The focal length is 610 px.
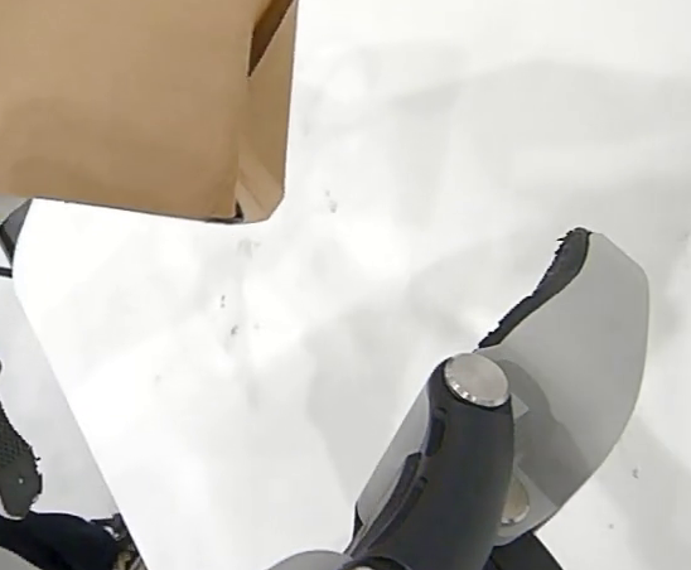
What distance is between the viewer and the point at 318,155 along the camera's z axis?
32.5cm

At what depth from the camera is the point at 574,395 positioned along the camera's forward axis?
0.099 m

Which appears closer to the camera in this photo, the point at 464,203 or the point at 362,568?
the point at 362,568

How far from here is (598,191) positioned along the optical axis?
23.1 cm

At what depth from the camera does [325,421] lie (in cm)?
29.5

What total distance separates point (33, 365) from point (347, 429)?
7.142ft

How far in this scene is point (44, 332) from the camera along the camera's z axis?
1.710 ft

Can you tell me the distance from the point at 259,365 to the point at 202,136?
22.1cm

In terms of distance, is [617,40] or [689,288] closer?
[689,288]

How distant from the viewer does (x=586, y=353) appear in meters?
0.101

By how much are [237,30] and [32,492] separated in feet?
0.520

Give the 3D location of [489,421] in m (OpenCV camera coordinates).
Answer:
(0.017, 0.018, 0.088)

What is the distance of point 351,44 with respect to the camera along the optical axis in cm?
31.9

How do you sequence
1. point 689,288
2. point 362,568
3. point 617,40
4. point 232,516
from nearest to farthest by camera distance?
point 362,568, point 689,288, point 617,40, point 232,516

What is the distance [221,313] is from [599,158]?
21.4 centimetres

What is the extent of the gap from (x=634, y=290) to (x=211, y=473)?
0.282 m

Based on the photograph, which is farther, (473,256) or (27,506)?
(473,256)

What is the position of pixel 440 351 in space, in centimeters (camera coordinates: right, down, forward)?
(3.4, 2.6, 26.2)

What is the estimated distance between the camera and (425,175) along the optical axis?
279 mm

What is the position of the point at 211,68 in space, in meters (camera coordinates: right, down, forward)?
(-0.028, -0.044, 0.118)

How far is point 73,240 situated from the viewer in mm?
509

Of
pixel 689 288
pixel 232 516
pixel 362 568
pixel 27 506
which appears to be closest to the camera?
pixel 362 568

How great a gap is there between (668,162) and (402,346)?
11.9cm
